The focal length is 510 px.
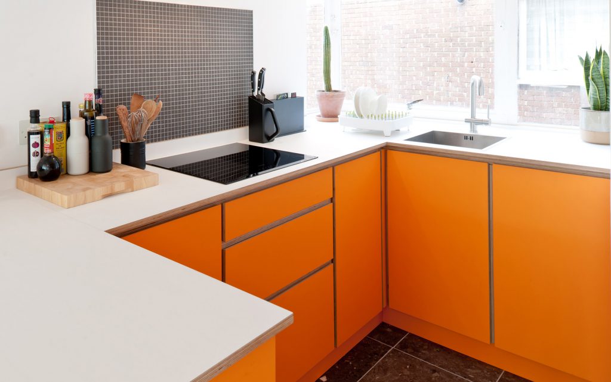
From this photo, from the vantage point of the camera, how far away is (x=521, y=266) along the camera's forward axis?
7.26 feet

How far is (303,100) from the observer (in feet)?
9.43

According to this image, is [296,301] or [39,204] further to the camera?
[296,301]

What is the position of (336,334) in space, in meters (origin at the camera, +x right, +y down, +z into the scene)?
(0.14, 0.67, 2.37)

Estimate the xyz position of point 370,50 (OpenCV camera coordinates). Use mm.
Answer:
(438, -953, 3449)

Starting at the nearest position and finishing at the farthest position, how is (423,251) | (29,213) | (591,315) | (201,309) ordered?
(201,309) < (29,213) < (591,315) < (423,251)

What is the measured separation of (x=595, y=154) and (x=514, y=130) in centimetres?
68

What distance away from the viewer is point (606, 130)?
234 cm

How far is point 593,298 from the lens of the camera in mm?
2049

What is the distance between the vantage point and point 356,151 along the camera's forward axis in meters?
2.36

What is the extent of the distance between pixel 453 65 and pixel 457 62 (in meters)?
0.03

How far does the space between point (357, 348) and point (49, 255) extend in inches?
68.5

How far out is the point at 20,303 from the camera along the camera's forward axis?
3.29 feet

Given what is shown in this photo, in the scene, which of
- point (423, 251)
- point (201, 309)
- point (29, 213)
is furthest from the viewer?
point (423, 251)

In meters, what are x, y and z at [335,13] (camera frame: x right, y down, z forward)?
(0.21, -1.23, 3.54)

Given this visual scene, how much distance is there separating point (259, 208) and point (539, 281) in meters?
1.24

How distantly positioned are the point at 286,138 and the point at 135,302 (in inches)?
70.9

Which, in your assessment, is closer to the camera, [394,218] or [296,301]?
[296,301]

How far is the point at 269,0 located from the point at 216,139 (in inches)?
33.0

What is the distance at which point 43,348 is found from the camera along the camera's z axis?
33.3 inches

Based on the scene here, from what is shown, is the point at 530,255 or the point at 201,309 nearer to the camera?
the point at 201,309

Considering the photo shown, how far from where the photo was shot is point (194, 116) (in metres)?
2.43

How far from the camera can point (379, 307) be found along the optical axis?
105 inches
